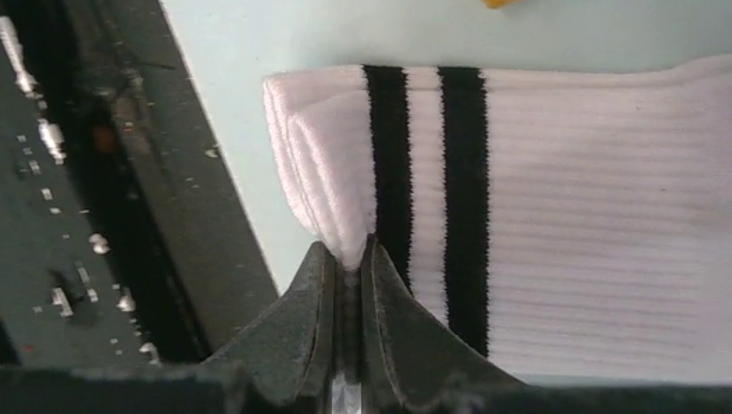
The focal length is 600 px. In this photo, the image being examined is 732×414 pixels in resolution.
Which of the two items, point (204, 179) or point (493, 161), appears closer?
point (493, 161)

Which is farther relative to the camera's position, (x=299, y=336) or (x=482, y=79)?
(x=482, y=79)

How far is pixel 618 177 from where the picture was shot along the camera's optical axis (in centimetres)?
14.2

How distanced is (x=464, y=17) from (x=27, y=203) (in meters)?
0.12

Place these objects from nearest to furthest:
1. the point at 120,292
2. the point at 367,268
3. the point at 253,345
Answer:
the point at 253,345 < the point at 367,268 < the point at 120,292

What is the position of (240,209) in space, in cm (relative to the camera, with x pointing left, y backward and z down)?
(3.5, -16.9, 0.1)

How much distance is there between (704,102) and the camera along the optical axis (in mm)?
137

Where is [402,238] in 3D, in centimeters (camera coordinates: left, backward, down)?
(-0.9, -14.7, 0.8)

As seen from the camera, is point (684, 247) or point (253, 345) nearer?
point (253, 345)

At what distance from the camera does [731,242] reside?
0.466 feet

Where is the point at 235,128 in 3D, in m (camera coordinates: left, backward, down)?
(0.034, -0.153, -0.020)

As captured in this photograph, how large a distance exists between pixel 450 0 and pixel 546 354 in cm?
9.1

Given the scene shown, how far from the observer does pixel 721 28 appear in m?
0.14

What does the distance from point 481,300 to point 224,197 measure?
0.08 meters

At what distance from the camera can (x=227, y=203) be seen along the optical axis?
0.554 feet

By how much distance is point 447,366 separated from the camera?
0.258 feet

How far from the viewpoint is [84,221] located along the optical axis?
16.0 cm

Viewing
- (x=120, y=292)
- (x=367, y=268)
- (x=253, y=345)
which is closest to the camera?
(x=253, y=345)

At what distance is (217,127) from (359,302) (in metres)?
0.07

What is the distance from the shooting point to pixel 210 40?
0.488 feet

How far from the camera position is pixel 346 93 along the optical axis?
0.457ft

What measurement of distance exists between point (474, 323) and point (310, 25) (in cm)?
8.5

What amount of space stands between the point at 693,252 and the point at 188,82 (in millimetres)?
136
